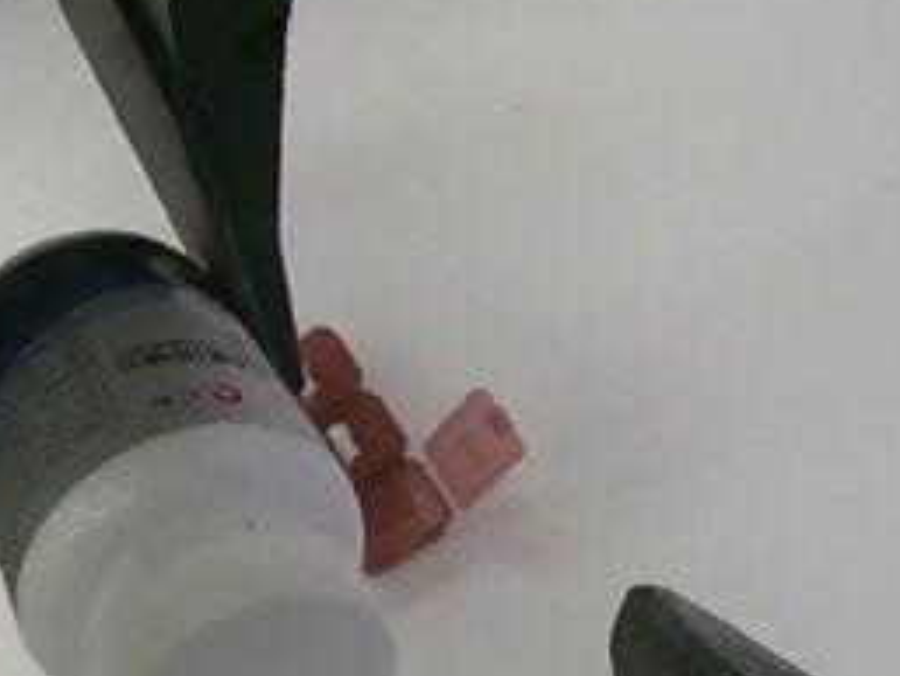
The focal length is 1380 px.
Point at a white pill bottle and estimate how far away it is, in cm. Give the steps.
Position in the image: (169, 513)
Endpoints: (18, 615), (307, 423)
Span in pixels = √((307 − 18)² + (615 − 423)²) = 347 px
Physical span ≈ 4.6 cm
Depth = focal length × physical span / span in pixels = 1380 × 4.6 / 347 = 18.3 cm
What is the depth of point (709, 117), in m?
0.545
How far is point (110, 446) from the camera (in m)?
0.179
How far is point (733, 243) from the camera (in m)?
0.525
